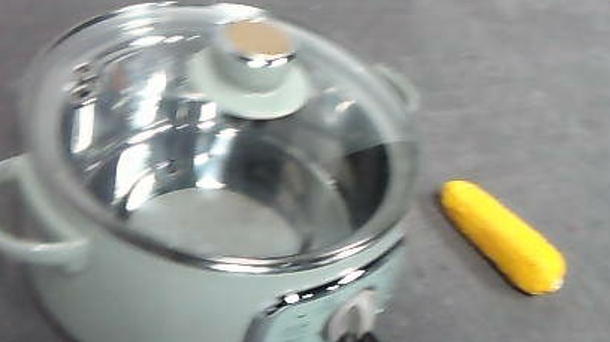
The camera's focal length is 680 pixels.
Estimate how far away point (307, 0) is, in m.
0.83
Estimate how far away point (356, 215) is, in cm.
48.3
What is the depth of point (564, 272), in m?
0.61
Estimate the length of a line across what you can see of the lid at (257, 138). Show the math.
Actual size: about 23.5 cm
Endpoints: (24, 133), (414, 142)
Size in pixels = sqrt((414 - 24)^2 + (142 - 133)^2) = 390 px
